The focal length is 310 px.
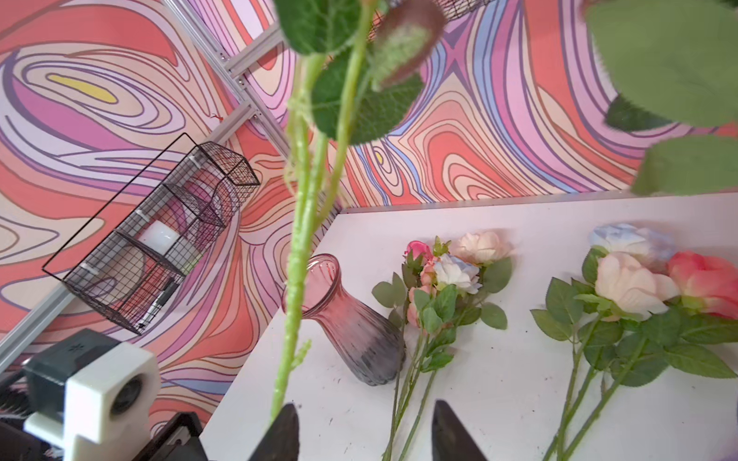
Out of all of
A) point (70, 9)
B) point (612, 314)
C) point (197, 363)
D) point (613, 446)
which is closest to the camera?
point (613, 446)

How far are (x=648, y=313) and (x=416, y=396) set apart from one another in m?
0.310

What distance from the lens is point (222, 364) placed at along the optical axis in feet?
2.532

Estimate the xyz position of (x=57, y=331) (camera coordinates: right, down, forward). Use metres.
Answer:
(-0.578, 0.176, 0.552)

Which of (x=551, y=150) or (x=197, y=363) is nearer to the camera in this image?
(x=551, y=150)

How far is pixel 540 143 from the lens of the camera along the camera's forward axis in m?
0.559

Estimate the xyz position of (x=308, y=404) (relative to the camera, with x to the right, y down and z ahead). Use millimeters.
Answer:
(-113, 301, 564)

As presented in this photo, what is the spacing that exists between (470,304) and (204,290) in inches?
24.17

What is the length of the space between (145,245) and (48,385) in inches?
19.55

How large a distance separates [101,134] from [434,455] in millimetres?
791

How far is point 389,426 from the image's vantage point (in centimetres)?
46.1

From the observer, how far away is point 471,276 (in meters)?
0.476

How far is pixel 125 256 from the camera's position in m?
0.621

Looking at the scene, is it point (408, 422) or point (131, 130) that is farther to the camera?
point (131, 130)

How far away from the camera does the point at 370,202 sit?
3.023 ft

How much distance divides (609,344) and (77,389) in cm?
48.2

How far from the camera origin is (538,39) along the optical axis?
46.1 centimetres

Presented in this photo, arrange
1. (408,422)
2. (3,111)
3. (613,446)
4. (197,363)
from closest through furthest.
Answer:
(613,446) → (408,422) → (3,111) → (197,363)

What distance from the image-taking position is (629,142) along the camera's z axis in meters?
0.491

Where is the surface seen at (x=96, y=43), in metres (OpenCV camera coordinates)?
(-0.533, -0.343, 0.602)

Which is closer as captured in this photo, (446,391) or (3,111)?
(446,391)

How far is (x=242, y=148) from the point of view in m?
0.814

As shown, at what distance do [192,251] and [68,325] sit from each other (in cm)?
26.7
